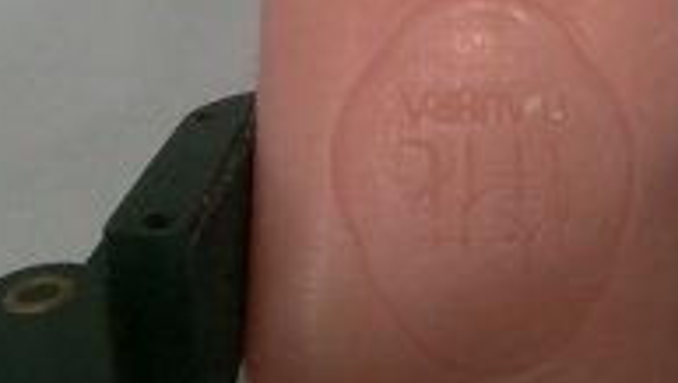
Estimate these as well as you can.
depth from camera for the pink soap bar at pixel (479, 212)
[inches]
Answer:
I'd say 3.1 inches.
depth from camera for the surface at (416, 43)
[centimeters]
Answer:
Maybe 8.0 centimeters.
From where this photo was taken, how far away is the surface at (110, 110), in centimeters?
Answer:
It's roughly 12.2 centimeters from the lens.
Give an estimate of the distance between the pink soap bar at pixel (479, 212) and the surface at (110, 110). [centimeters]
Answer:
approx 6.8 centimeters
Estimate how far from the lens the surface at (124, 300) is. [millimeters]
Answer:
I'd estimate 71 millimeters.
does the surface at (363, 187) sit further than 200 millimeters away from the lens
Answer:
no
